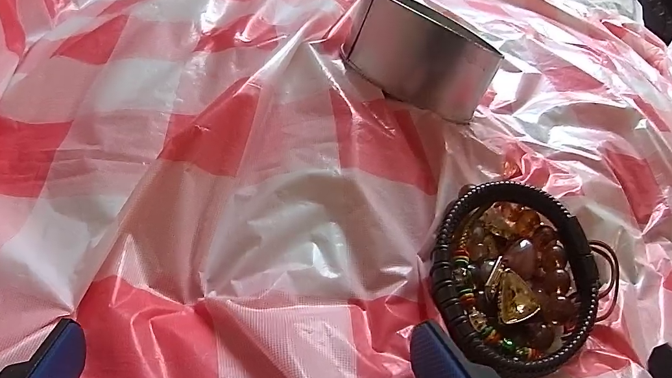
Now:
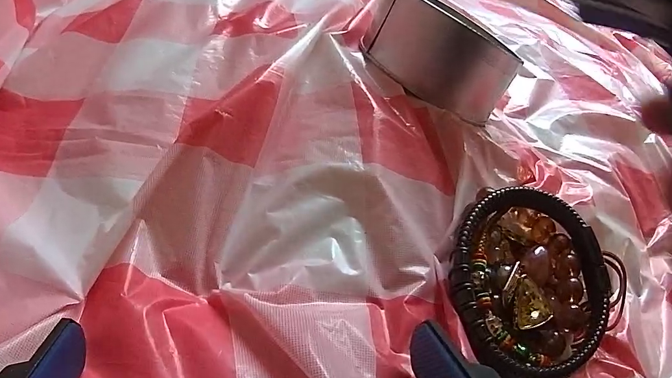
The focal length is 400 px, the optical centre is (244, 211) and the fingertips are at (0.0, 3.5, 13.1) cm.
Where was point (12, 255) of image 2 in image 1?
[7, 271]
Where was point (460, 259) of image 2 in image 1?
[440, 257]
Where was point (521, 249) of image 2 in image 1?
[506, 244]
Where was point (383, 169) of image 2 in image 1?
[362, 173]
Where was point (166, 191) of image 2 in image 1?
[150, 205]
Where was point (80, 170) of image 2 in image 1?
[70, 189]
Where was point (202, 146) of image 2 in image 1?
[183, 160]
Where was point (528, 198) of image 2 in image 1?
[512, 192]
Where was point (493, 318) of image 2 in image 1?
[477, 314]
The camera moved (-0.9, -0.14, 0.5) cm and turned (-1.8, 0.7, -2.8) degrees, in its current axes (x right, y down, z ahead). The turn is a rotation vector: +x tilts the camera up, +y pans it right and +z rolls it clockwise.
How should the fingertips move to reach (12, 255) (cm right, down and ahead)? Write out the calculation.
Match in image 1: (7, 271)
Lens distortion: too large to triangulate
Depth ≈ 12.1 cm
Right of the camera ≈ -8.0 cm
Down from the camera ≈ 1.5 cm
From the fingertips = (right, down, depth) − fingertips = (-8.0, 1.5, 12.1) − (0.0, 3.5, 13.1) = (-8.0, -2.0, -1.0) cm
Is that point where the fingertips would close? no
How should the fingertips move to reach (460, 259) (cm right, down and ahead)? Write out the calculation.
Match in image 1: (440, 257)
Lens distortion: too large to triangulate
Depth ≈ 12.8 cm
Right of the camera ≈ 7.7 cm
Down from the camera ≈ 1.7 cm
From the fingertips = (right, down, depth) − fingertips = (7.7, 1.7, 12.8) − (0.0, 3.5, 13.1) = (7.7, -1.8, -0.3) cm
Is that point where the fingertips would close? no
